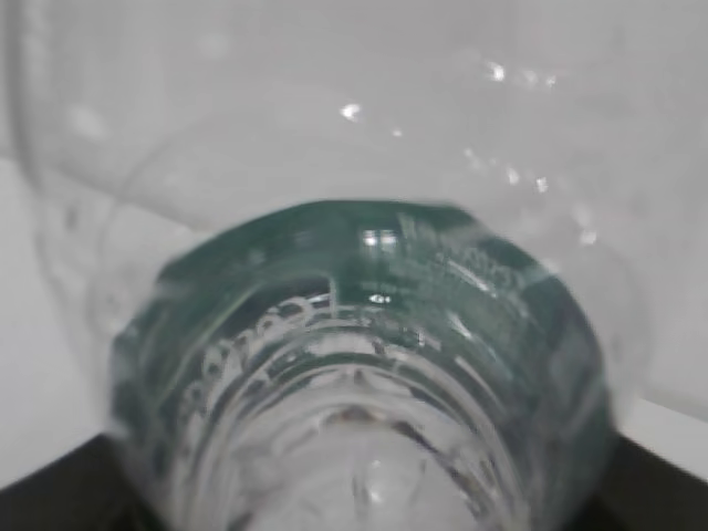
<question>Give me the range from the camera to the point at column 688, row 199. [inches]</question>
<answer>13.8 inches</answer>
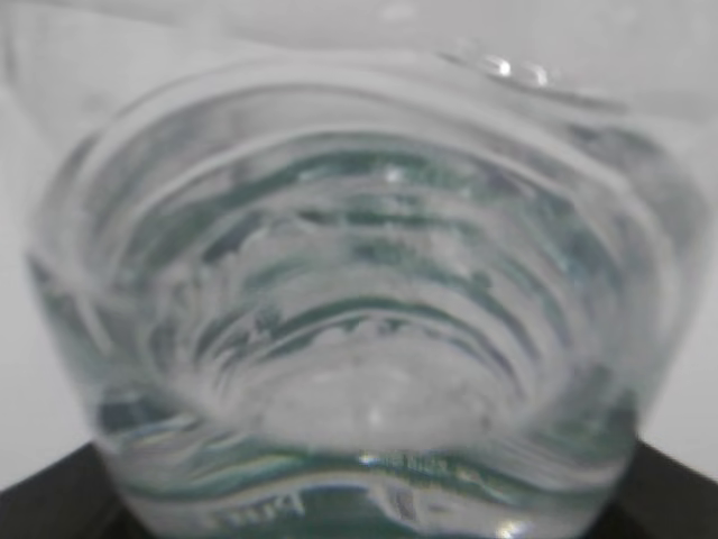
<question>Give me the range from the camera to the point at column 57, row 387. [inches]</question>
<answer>7.2 inches</answer>
